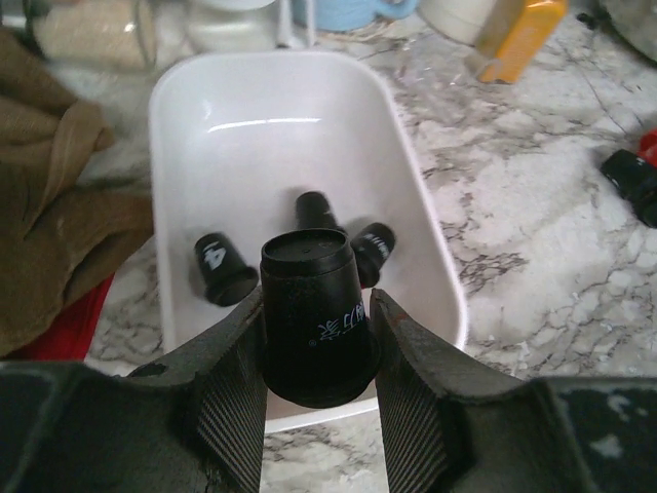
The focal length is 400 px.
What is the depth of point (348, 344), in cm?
12.4
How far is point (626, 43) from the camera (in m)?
0.466
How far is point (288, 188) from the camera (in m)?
0.309
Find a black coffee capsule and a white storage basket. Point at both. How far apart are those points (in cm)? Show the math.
Black coffee capsule: at (310, 292), depth ≈ 12.0 cm
White storage basket: at (180, 113), depth ≈ 28.0 cm
Offset across the image ≈ 14.5 cm
Depth offset = 28.0 - 12.0 = 16.0 cm
Distance = √(offset across the image² + depth offset²) = √(14.5² + 16.0²) = 21.6 cm
